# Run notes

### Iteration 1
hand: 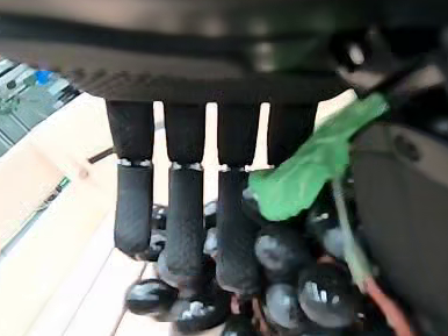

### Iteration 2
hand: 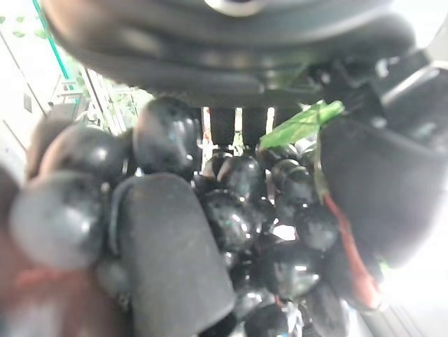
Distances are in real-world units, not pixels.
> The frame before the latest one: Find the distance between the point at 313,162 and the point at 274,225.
Approximately 0.025 m.
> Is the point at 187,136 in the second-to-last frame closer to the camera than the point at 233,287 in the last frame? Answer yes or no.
No.
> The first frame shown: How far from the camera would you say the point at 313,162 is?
Approximately 0.115 m.
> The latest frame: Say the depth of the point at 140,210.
Approximately 0.063 m.
